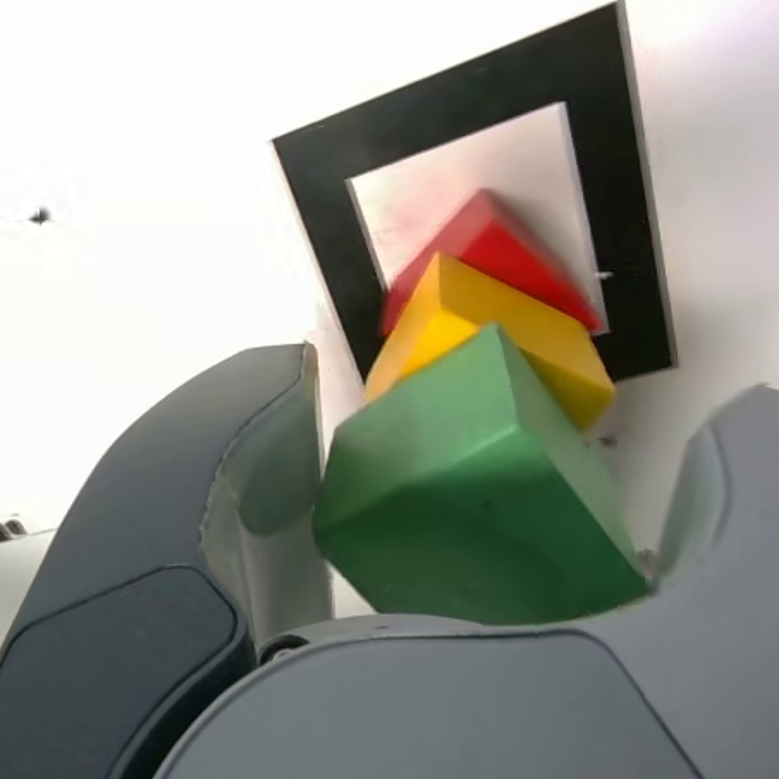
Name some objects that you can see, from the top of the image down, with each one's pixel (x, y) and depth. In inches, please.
1. black square frame: [582, 62]; 6.9 in
2. red cube: [482, 234]; 6.4 in

